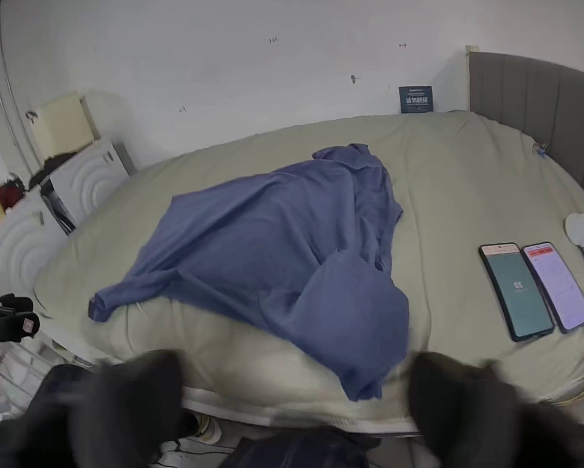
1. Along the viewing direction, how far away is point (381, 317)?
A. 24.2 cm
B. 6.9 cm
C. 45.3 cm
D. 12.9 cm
A
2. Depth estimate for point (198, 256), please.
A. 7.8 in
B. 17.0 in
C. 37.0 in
B
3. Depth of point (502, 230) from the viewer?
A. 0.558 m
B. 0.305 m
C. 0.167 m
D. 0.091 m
B
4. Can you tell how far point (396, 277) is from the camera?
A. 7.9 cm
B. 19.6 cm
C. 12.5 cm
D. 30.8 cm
D
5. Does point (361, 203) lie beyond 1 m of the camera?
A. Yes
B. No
B
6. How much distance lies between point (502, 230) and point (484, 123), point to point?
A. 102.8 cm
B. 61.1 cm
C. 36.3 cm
B
